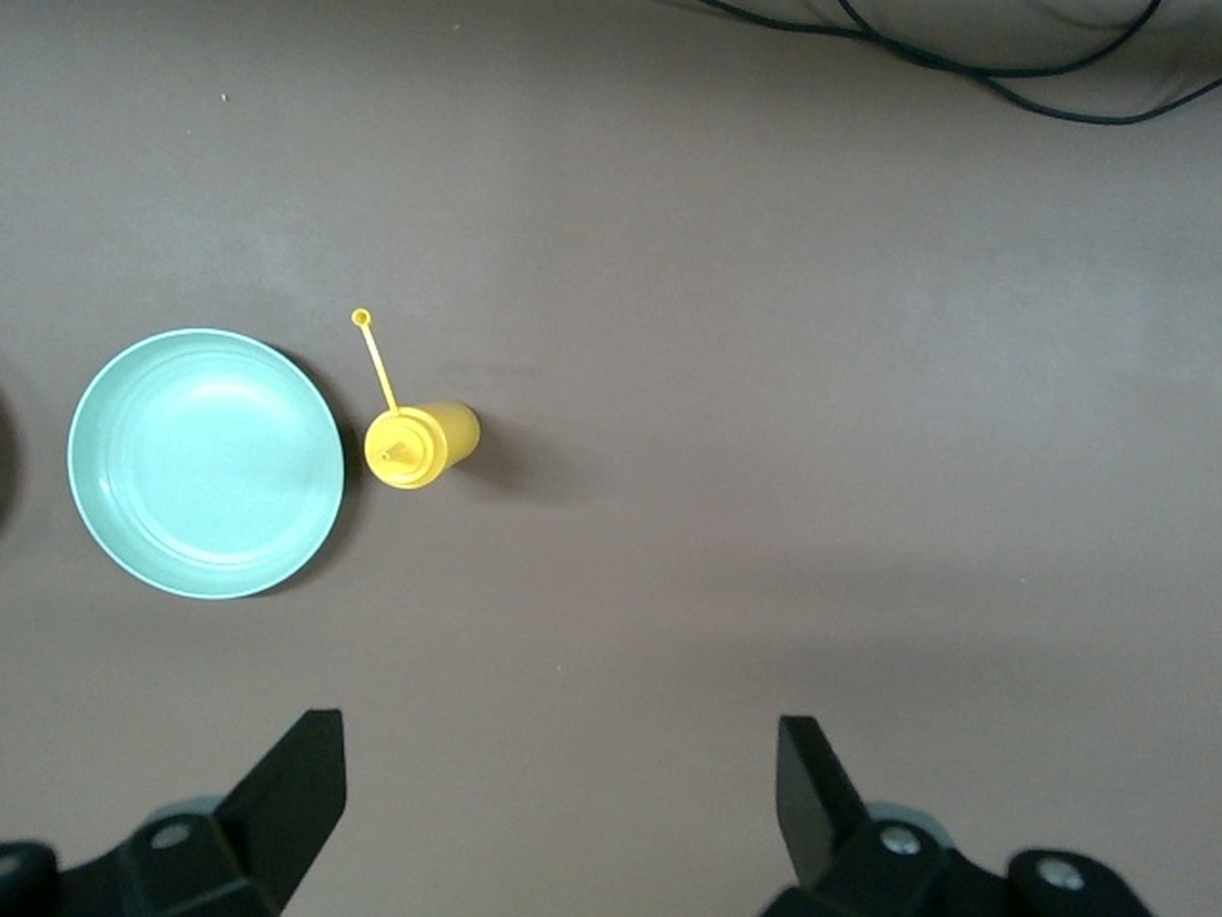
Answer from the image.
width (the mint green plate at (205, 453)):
19.5 cm
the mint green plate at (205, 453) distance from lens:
55.5 cm
